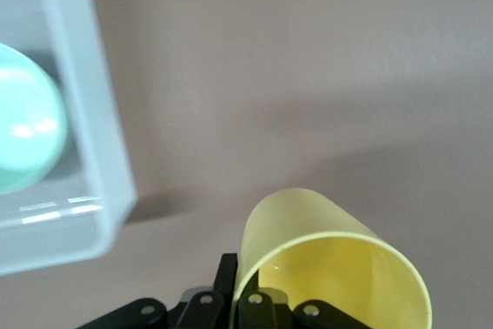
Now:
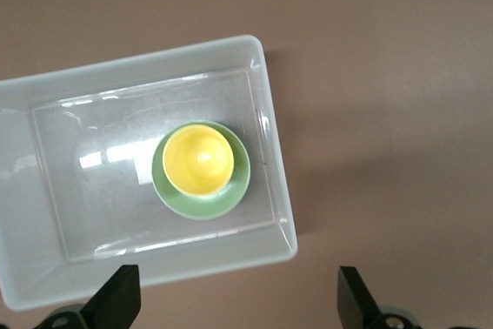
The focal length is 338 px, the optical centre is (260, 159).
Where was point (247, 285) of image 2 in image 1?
[92, 288]
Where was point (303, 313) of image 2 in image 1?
hidden
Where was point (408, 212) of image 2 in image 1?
[320, 185]
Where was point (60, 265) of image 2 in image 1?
out of view
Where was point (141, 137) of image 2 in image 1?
out of view
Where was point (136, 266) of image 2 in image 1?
on the gripper
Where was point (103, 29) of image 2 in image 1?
out of view
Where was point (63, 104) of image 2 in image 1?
out of view
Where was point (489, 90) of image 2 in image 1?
[435, 12]
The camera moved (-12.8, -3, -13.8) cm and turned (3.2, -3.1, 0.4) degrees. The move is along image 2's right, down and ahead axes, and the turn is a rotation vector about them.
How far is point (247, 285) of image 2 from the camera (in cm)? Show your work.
In image 1: (92, 288)
Lens distortion: small
Corrected for the turn = (92, 288) rotated by (-3.2, 3.1, -0.4) degrees = (112, 308)
Parallax in x = 112 - 247 = -135 px
Pixels from centre = 112 - 260 = -148 px
Depth = (focal length × move right - pixels from centre × move ahead) / parallax = (338 × (-12.8) - (-148) × (-13.8)) / (-135) = (-4326.4 - 2042.4) / (-135) = -6368.8 / (-135) = 47.2 cm
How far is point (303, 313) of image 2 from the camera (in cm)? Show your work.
In image 1: hidden, so can't triangulate
Estimated depth ≈ 47.1 cm
